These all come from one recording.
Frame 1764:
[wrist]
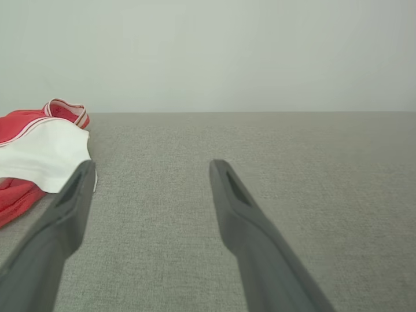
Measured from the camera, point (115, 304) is 0.187m away.
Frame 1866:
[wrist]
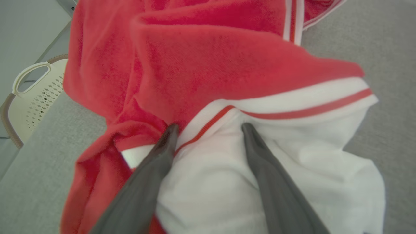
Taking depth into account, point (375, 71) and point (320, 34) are 0.043m apart.
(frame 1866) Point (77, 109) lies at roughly 0.113m from the camera.
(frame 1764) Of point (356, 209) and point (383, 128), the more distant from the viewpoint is point (383, 128).
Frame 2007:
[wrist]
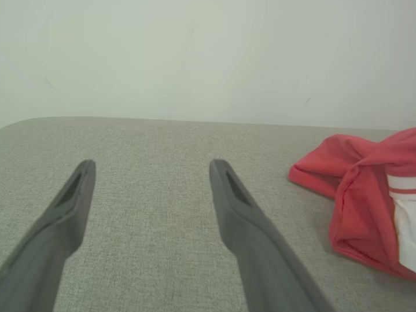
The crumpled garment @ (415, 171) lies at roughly 0.233m from the camera.
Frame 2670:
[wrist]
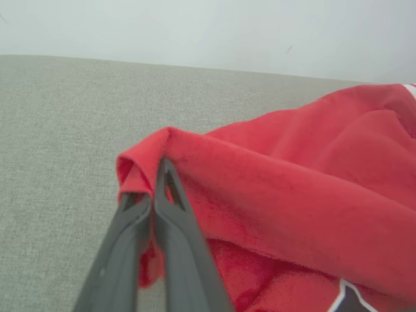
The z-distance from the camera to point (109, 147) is 0.230m.
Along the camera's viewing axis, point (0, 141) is 0.212m out.
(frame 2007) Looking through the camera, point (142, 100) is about 0.614m away.
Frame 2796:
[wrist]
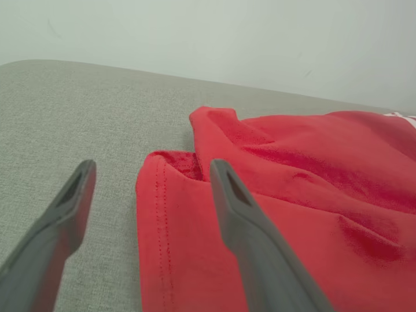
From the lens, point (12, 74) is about 0.378m away.
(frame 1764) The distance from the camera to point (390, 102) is 0.699m.
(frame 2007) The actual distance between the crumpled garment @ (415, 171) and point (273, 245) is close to 0.207m.
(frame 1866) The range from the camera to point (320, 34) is 0.107m.
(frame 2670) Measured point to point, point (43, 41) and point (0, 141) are 0.390m apart.
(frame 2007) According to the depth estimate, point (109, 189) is 0.284m from the camera.
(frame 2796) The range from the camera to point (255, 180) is 0.227m.
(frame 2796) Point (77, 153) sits 0.245m from the camera.
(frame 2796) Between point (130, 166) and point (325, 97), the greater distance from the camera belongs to point (325, 97).
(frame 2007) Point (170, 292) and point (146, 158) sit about 0.182m from each other.
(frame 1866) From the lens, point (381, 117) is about 0.088m away.
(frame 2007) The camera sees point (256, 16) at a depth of 0.573m.
